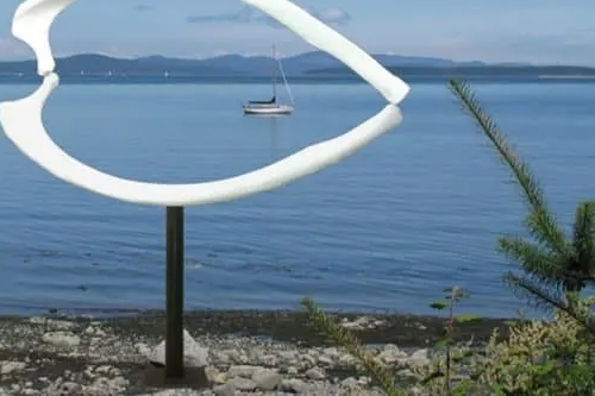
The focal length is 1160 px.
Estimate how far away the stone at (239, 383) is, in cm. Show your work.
Edge pixels: (226, 382), (256, 386)
Physical size ≈ 22.3 cm
Apparent size = √((256 − 226)² + (386 − 382)²) = 30 px
Depth = focal length × physical size / apparent size = 1160 × 22.3 / 30 = 862.3 cm
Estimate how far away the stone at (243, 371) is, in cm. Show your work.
Edge pixels: (228, 369), (259, 371)
Physical size ≈ 24.4 cm
Apparent size = √((259 − 228)² + (371 − 369)²) = 31 px
Depth = focal length × physical size / apparent size = 1160 × 24.4 / 31 = 913.0 cm
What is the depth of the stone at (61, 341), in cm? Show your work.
Edge pixels: (41, 337), (79, 342)
Physical size ≈ 35.2 cm
Apparent size = √((79 − 41)² + (342 − 337)²) = 38 px
Depth = focal length × physical size / apparent size = 1160 × 35.2 / 38 = 1074.5 cm
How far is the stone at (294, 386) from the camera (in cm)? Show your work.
Edge pixels: (280, 385), (305, 387)
Physical size ≈ 19.1 cm
Apparent size = √((305 − 280)² + (387 − 385)²) = 25 px
Depth = focal length × physical size / apparent size = 1160 × 19.1 / 25 = 886.2 cm
